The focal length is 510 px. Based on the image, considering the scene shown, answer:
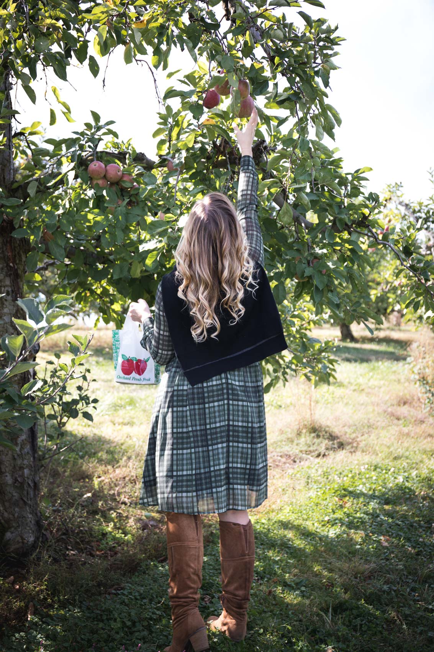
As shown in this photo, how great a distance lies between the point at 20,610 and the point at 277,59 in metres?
2.59

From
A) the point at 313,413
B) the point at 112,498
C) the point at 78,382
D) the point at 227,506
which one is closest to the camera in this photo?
the point at 227,506

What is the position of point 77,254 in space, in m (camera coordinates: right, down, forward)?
(-0.77, -0.40, 2.83)

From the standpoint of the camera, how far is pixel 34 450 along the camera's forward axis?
2.84 meters

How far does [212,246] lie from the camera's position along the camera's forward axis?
1.80 metres

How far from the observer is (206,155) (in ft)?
8.09

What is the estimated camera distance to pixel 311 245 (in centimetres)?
244

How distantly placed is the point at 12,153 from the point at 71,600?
2302 millimetres

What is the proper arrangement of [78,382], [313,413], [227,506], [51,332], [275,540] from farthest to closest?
1. [78,382]
2. [313,413]
3. [275,540]
4. [227,506]
5. [51,332]

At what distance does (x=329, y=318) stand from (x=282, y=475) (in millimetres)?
1854

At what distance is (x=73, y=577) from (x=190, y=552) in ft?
3.40

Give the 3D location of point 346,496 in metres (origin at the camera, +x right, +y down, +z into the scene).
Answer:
(1.03, 1.36, 4.08)

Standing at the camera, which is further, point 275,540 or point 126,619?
point 275,540

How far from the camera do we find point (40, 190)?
2.51 meters

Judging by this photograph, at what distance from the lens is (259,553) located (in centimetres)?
303

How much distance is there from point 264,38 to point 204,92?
379mm

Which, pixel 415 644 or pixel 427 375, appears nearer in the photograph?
pixel 415 644

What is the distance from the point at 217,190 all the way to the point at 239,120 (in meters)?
0.38

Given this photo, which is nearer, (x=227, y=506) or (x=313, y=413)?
(x=227, y=506)

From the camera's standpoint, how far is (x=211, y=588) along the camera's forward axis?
8.63 feet

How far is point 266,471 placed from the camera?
2006 mm

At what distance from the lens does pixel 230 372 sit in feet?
6.18

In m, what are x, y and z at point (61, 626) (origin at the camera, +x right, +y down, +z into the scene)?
(-0.65, 1.26, 2.15)
